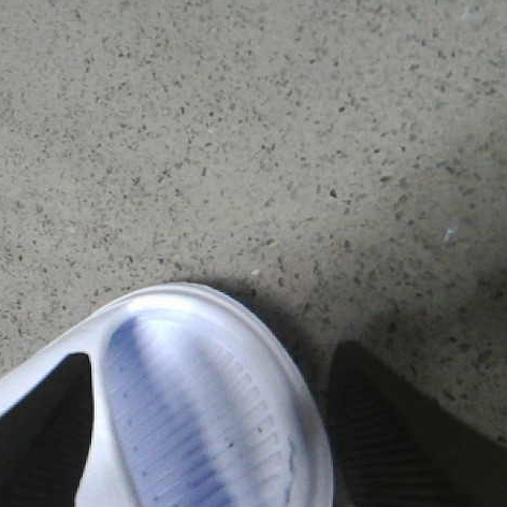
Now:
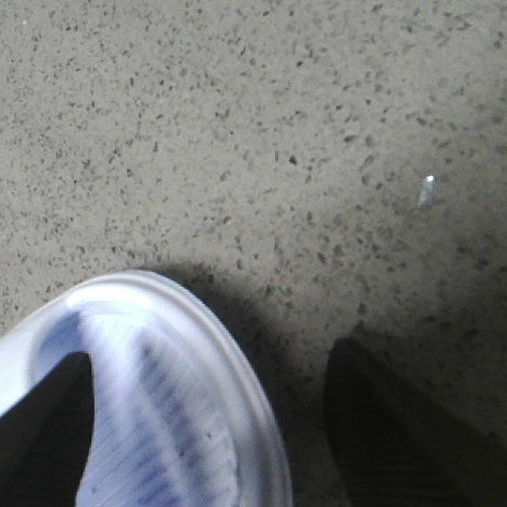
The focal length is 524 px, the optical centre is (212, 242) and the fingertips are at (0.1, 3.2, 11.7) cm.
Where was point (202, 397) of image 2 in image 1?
[254, 396]
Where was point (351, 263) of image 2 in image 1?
[384, 288]
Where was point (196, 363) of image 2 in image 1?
[250, 366]
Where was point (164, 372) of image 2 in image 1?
[219, 372]
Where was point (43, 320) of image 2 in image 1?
[108, 323]
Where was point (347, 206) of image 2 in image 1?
[382, 238]
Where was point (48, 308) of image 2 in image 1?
[109, 312]
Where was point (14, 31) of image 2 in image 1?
[66, 52]
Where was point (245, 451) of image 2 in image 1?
[297, 444]
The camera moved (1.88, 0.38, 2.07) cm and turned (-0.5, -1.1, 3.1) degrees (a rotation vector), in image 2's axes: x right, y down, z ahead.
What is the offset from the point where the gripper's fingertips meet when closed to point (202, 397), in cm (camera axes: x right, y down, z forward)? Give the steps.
Match in image 1: (254, 396)
Lens distortion: small
Corrected for the turn = (254, 396) rotated by (0.5, 1.1, -3.1) degrees = (272, 389)
Disparity in x = 272 − 202 = 70 px
Pixels from centre = 272 − 212 = 60 px
Depth = (focal length × move right − pixels from centre × move ahead) ÷ disparity = (524 × 1.88 − 60 × 2.07) ÷ 70 = (985.12 − 124.2) ÷ 70 = 860.92 ÷ 70 = 12.3 cm
Right of the camera = (x − centre x) × depth ÷ focal length = (202 − 212) × 12.3 ÷ 524 = -0.2 cm
Down from the camera = (y − centre y) × depth ÷ focal length = (397 − 242) × 12.3 ÷ 524 = 3.6 cm
Offset = (right, down, depth) − fingertips = (-0.2, 3.6, 12.3) − (0.1, 3.2, 11.7) = (-0.3, 0.4, 0.6) cm
Is that point where the fingertips would close? yes
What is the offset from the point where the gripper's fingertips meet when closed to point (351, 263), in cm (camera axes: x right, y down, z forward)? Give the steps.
Match in image 1: (384, 288)
Lens distortion: small
Corrected for the turn = (384, 288) rotated by (0.5, 1.1, -3.1) degrees = (397, 274)
Disparity in x = 397 − 351 = 46 px
Pixels from centre = 397 − 212 = 185 px
Depth = (focal length × move right − pixels from centre × move ahead) ÷ disparity = (524 × 1.88 − 185 × 2.07) ÷ 46 = (985.12 − 382.95) ÷ 46 = 602.17 ÷ 46 = 13.1 cm
Right of the camera = (x − centre x) × depth ÷ focal length = (351 − 212) × 13.1 ÷ 524 = 3.5 cm
Down from the camera = (y − centre y) × depth ÷ focal length = (263 − 242) × 13.1 ÷ 524 = 0.5 cm
Offset = (right, down, depth) − fingertips = (3.5, 0.5, 13.1) − (0.1, 3.2, 11.7) = (3.4, -2.7, 1.4) cm
Is that point where the fingertips would close? no
